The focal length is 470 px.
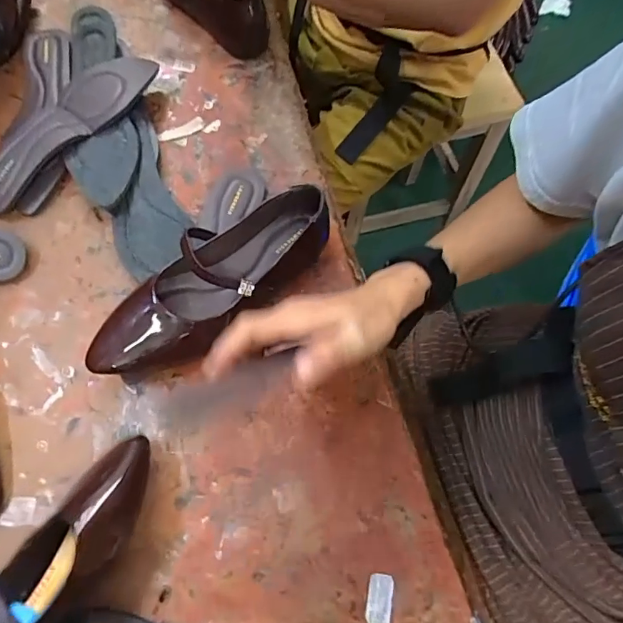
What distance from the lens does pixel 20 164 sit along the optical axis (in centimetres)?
48.6

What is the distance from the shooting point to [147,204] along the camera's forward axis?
0.493 meters

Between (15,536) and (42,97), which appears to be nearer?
(15,536)

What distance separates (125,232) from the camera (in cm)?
48.3

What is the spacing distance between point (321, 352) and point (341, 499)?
0.181 metres

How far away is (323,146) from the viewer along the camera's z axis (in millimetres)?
658

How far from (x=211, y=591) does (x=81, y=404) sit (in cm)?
20.4

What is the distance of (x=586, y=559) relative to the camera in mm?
412

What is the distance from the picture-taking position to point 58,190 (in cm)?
51.4

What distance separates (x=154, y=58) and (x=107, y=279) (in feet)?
0.996

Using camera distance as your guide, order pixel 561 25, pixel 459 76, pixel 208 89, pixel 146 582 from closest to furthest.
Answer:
pixel 146 582 < pixel 208 89 < pixel 459 76 < pixel 561 25

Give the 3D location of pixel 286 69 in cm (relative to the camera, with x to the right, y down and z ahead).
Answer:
(-3.1, -30.5, 60.2)

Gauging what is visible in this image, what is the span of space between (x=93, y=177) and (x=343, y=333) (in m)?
0.337

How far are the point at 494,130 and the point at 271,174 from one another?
53.9cm

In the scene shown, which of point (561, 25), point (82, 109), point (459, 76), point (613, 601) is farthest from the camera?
point (561, 25)

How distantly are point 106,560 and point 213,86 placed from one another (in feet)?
1.720

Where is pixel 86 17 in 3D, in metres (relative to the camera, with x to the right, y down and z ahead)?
(-0.277, -0.362, 0.584)

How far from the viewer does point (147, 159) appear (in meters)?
0.514

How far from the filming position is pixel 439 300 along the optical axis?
15.32 inches

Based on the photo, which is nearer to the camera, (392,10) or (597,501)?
(597,501)

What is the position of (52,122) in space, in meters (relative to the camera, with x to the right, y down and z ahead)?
(-0.280, -0.204, 0.509)

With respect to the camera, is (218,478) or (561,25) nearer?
(218,478)

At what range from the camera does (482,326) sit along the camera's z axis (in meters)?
0.541
